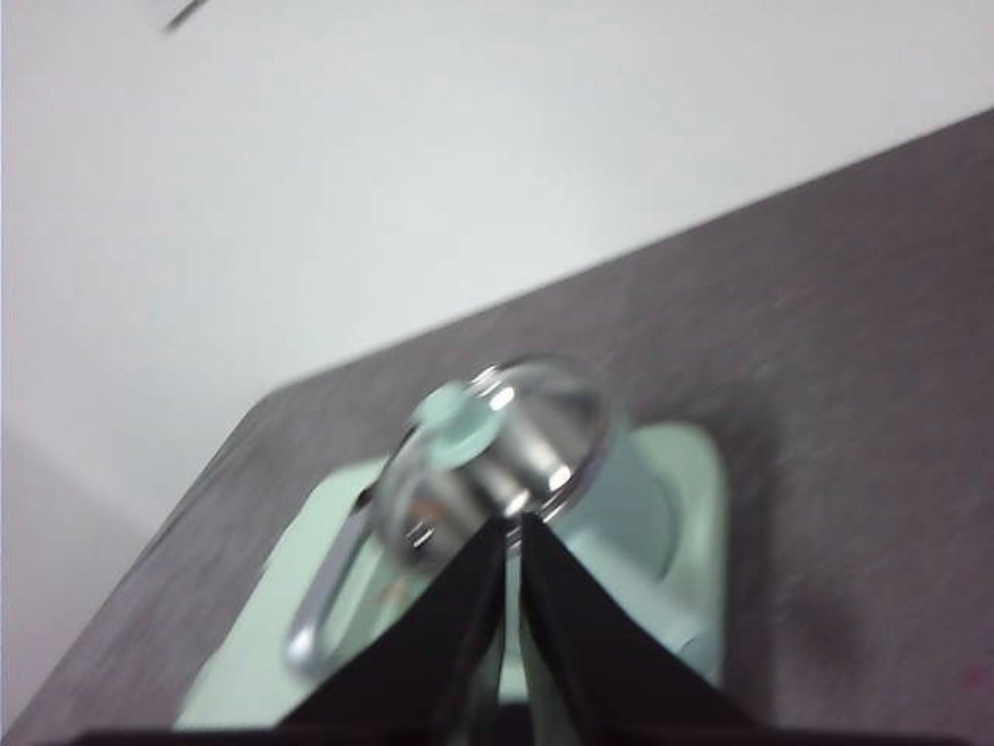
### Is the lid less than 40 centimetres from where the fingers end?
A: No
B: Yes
B

